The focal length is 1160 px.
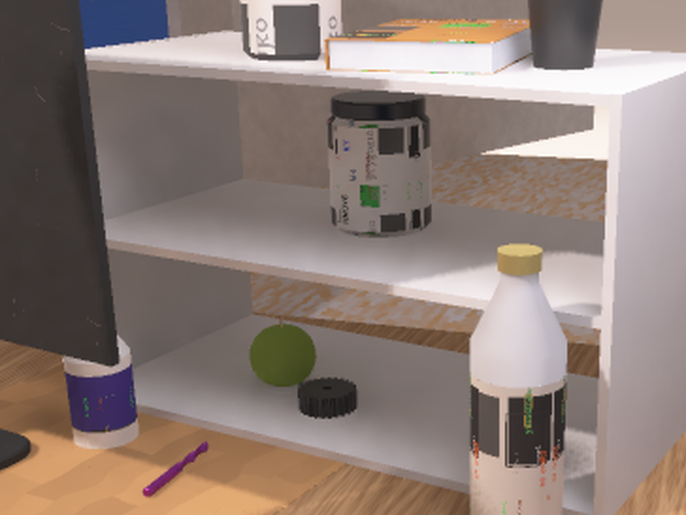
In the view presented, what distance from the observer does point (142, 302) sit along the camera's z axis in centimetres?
115.2

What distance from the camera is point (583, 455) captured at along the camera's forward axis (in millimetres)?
919

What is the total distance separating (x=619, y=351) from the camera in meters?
0.799

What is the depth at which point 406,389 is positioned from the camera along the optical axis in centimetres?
107.1

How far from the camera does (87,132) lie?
0.740 meters

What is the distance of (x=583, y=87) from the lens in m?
0.773

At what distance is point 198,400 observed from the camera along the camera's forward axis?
106.6cm

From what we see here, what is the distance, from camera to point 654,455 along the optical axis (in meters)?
0.906
